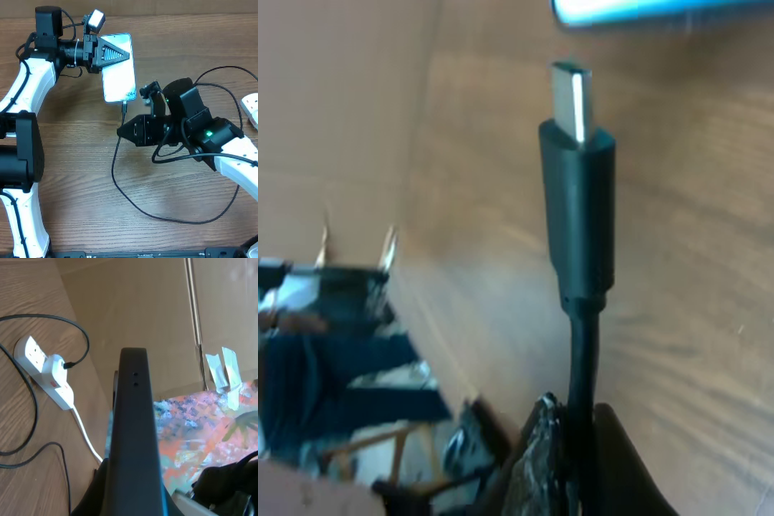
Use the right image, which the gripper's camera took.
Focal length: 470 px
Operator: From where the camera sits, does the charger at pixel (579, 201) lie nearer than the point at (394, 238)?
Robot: yes
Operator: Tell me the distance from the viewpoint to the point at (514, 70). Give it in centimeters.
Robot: 52.8 cm
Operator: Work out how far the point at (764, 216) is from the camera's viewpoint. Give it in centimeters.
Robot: 25.1 cm
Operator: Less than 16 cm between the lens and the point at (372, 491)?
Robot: no
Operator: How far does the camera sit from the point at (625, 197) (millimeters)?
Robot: 355 mm
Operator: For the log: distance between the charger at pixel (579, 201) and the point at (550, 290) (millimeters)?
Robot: 362 mm
